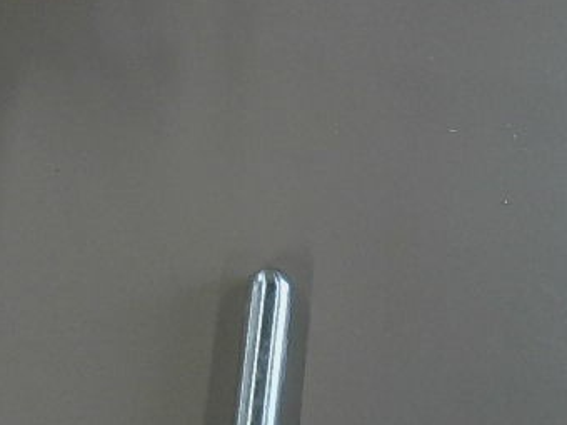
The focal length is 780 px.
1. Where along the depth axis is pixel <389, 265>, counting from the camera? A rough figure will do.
42 centimeters
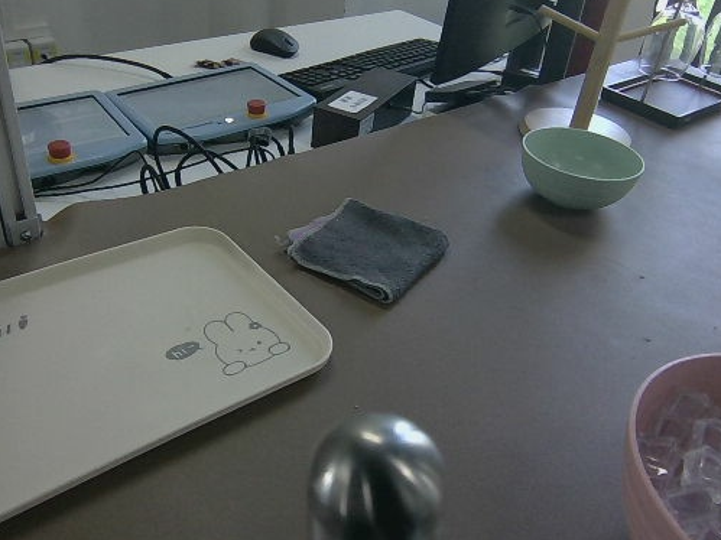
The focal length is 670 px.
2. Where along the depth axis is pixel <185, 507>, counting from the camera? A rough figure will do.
41 centimeters
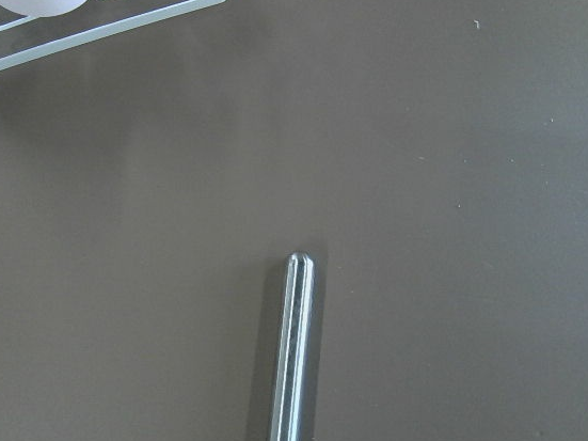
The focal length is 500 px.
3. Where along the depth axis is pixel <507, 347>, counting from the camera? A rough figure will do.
40 centimeters
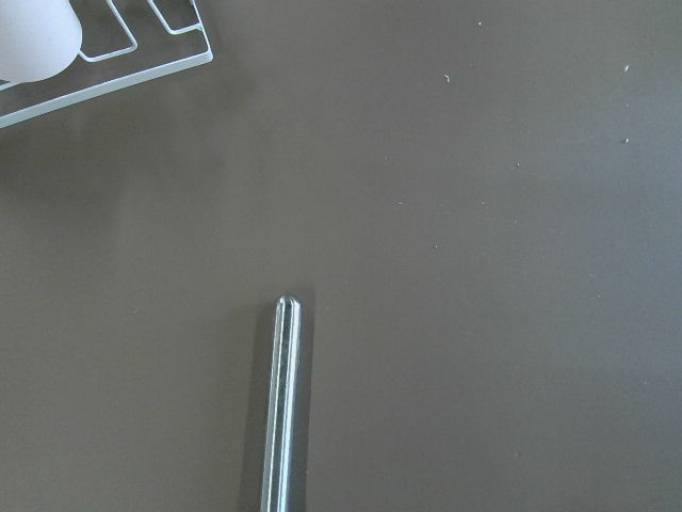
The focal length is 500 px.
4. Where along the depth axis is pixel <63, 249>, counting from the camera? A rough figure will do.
40 centimeters
